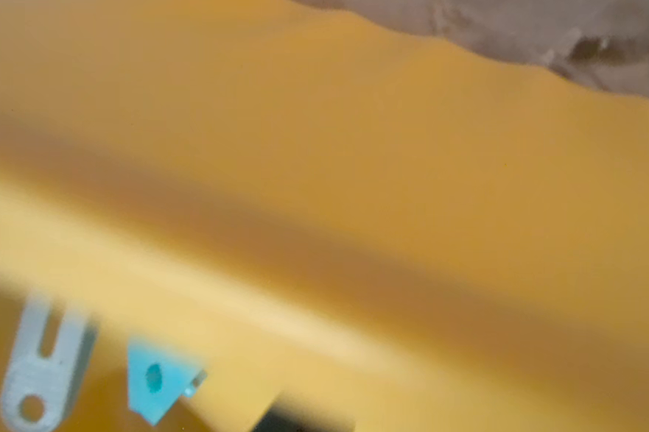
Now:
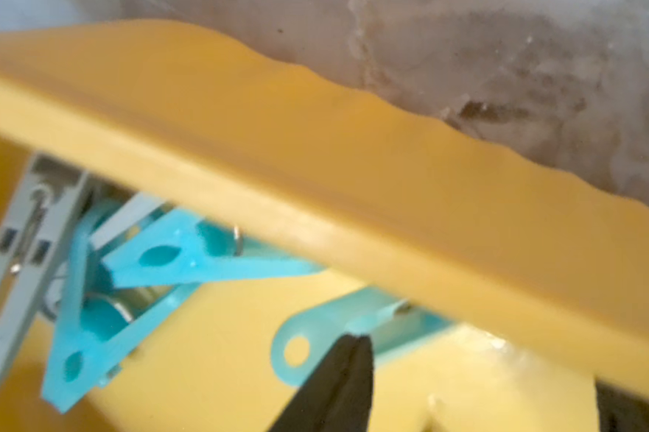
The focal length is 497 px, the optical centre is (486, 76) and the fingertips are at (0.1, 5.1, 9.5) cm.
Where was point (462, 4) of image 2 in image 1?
out of view
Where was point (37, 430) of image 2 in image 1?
out of view
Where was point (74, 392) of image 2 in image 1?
[161, 403]
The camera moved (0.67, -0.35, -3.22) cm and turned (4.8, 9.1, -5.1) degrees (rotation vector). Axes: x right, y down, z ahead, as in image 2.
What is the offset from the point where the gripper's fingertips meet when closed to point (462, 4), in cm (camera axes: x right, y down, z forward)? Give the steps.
Same point in image 1: out of view, so can't triangulate
Estimated depth ≈ 11.0 cm
Right of the camera = (x − centre x) × depth / focal length = (462 − 486) × 11.0 / 497 = -0.5 cm
Down from the camera = (y − centre y) × depth / focal length = (4 − 76) × 11.0 / 497 = -1.6 cm
From the fingertips = (right, down, depth) − fingertips = (-0.5, -1.6, 11.0) − (0.1, 5.1, 9.5) = (-0.6, -6.7, 1.5) cm
Is that point where the fingertips would close? no
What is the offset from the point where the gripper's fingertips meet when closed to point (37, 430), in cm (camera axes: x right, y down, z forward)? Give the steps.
Same point in image 1: out of view, so can't triangulate
Estimated depth ≈ 13.8 cm
Right of the camera ≈ -12.5 cm
Down from the camera ≈ 9.2 cm
From the fingertips = (right, down, depth) − fingertips = (-12.5, 9.2, 13.8) − (0.1, 5.1, 9.5) = (-12.6, 4.1, 4.3) cm
Is that point where the fingertips would close? no
